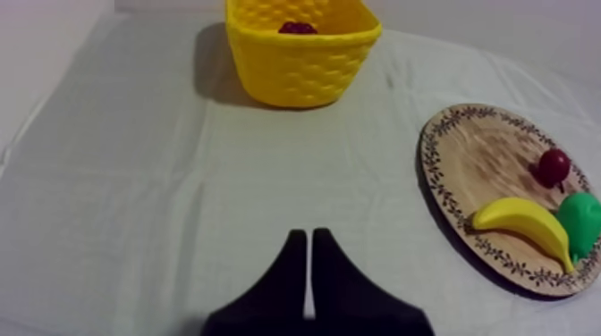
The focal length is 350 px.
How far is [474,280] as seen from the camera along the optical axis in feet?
1.018

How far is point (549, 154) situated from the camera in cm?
40.0

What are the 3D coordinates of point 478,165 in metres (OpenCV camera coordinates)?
(0.239, -0.006, 0.419)

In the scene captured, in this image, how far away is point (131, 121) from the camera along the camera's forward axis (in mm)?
394

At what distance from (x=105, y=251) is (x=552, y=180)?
55.9 cm

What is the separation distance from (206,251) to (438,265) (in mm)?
226

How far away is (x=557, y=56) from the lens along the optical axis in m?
0.663

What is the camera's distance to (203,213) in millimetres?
327

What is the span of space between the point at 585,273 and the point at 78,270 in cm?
56.7

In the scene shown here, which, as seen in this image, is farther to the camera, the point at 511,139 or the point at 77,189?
the point at 511,139

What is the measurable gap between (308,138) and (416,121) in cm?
16.3

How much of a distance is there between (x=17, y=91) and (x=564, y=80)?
1.124m

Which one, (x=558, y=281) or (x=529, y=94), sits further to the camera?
(x=529, y=94)

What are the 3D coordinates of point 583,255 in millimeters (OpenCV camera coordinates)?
(349, 104, 310)

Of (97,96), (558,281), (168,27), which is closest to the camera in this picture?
(558,281)

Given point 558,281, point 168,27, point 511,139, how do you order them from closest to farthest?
point 558,281 → point 511,139 → point 168,27

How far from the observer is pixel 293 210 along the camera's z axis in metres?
0.342

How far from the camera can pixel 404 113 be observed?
1.546 feet

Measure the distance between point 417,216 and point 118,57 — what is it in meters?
0.497

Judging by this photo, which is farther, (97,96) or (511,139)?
(511,139)

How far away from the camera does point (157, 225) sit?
1.014 ft

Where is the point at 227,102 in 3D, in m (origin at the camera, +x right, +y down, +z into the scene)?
(-0.094, -0.089, 0.437)

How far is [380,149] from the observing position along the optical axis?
41.6cm
